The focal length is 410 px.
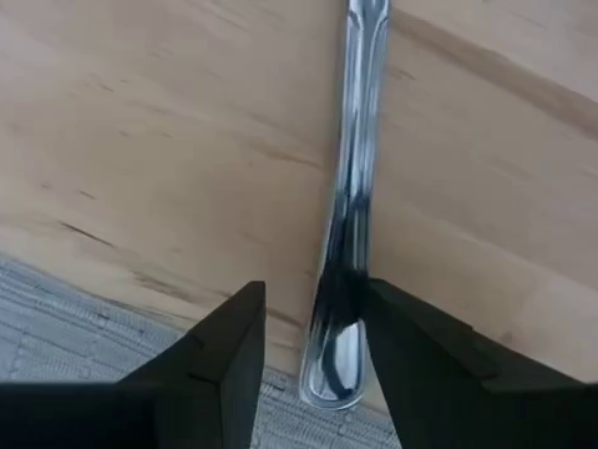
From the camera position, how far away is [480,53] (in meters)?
0.101

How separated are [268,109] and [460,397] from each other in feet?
0.245

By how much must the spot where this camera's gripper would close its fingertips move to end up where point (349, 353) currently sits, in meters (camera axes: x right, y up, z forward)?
(0.010, -0.017, 0.003)

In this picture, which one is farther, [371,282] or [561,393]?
[371,282]

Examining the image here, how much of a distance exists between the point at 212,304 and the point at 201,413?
0.066m

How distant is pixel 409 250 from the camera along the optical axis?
109mm

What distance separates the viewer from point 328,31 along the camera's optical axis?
9.9cm

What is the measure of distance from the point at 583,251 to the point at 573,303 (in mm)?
15

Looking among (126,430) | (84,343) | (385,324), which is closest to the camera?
(126,430)

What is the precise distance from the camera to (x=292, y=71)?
10.0cm

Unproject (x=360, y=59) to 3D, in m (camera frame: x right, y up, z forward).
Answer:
(0.015, 0.040, 0.099)

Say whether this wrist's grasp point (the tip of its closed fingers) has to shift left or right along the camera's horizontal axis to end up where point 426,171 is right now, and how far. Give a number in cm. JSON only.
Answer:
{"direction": "right", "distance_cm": 2.9}

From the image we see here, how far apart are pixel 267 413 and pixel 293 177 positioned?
68 millimetres

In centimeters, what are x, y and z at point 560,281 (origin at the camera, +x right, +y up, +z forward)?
(7.0, -1.5, 11.2)

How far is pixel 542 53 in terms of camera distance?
0.333 ft

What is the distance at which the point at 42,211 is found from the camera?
0.104 m

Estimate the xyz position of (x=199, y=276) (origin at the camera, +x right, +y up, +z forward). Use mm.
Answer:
(-27, -14, 108)

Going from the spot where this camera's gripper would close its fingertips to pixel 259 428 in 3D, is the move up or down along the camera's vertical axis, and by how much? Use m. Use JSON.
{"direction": "down", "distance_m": 0.040}

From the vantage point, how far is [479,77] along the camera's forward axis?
102 mm

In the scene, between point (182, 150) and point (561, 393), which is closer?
point (561, 393)

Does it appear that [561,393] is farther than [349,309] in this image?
No

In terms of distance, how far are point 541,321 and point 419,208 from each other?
4.7 cm

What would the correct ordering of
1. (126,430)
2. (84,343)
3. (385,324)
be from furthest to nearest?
(84,343), (385,324), (126,430)

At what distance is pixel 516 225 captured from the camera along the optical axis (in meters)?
0.108

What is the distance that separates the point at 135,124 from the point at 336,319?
7.4cm

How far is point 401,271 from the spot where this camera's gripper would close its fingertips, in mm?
24

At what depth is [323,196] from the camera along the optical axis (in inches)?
4.16
